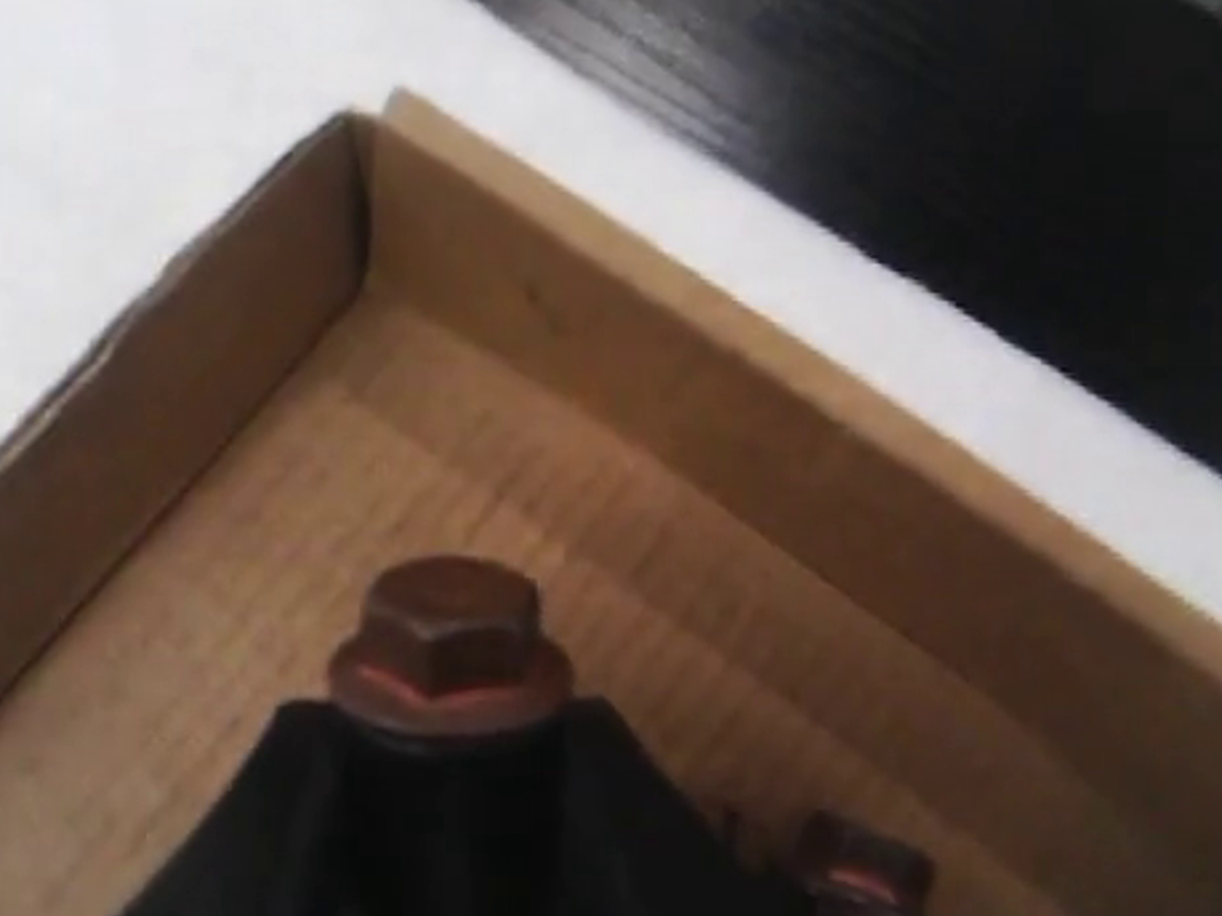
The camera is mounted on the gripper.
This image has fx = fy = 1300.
1. Along the viewing direction, how far away is the brown bolt located at (448, 659)?
(A) 5.9 centimetres
(B) 10.3 centimetres
(B) 10.3 centimetres
2. Give your best guess for how wide the brown bolt located at (448, 659) is. Report lengths in centimeters.
1.8 centimetres
